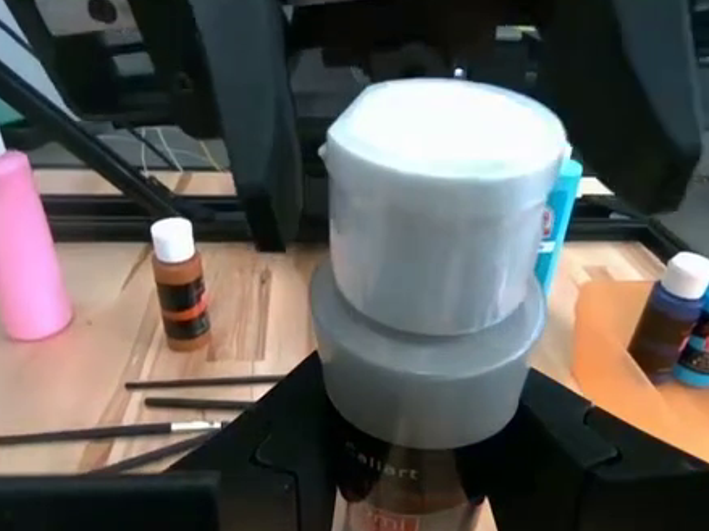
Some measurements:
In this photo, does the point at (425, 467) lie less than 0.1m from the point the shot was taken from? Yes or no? yes
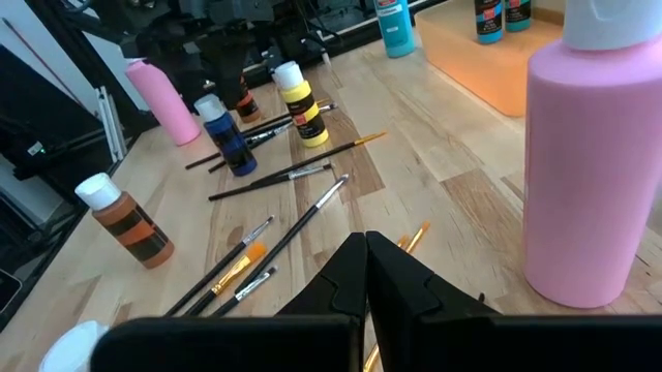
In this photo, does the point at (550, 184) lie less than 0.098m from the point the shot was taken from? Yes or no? no
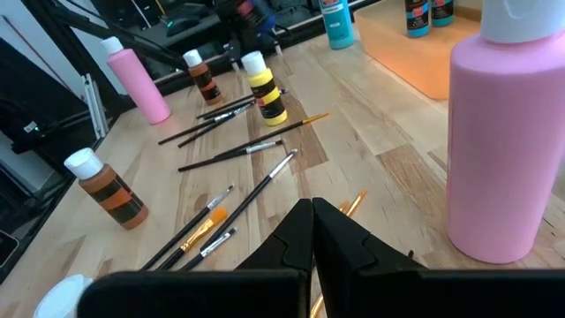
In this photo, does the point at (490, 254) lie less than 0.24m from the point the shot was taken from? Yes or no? yes
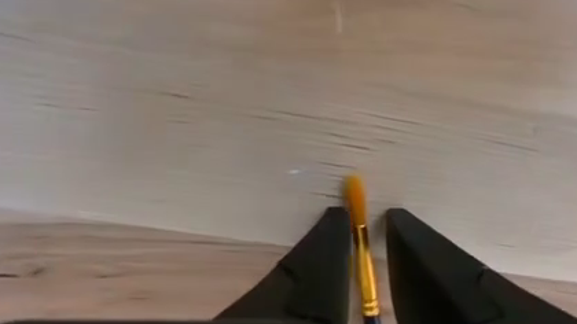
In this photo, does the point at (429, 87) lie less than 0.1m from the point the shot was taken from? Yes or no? yes
